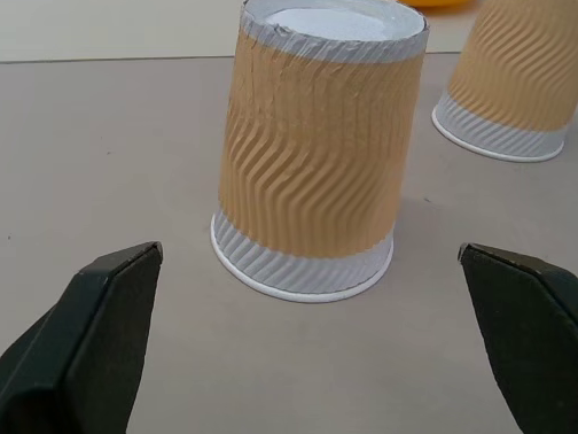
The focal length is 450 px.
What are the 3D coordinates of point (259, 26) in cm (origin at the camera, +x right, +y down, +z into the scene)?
(-0.9, -5.5, 13.3)

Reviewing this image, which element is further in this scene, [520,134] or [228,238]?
[520,134]

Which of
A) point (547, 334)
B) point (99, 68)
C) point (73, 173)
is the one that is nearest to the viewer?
point (547, 334)

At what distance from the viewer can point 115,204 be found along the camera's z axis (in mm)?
198

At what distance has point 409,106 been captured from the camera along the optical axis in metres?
0.15

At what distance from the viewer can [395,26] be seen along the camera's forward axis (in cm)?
14.3

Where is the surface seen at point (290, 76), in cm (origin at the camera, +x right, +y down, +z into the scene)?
(0.0, -4.1, 13.3)

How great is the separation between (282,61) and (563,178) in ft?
0.65

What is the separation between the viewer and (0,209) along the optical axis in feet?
0.62

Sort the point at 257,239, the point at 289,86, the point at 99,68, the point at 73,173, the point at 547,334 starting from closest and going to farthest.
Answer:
the point at 547,334
the point at 289,86
the point at 257,239
the point at 73,173
the point at 99,68

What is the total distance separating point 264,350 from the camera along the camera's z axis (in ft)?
0.51

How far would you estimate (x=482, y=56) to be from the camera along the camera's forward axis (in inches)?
9.35

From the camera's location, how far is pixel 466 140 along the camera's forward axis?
0.850 ft

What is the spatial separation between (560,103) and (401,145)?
133 millimetres

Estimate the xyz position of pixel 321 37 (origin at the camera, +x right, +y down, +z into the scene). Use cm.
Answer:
(0.9, -5.0, 12.7)

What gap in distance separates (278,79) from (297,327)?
87 millimetres

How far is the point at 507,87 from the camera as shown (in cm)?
23.4

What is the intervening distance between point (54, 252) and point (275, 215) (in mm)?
90

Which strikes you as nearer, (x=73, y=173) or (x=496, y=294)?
(x=496, y=294)

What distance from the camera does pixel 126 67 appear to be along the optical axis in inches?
11.76

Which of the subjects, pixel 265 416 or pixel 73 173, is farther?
pixel 73 173

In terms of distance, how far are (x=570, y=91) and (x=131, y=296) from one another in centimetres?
24.1
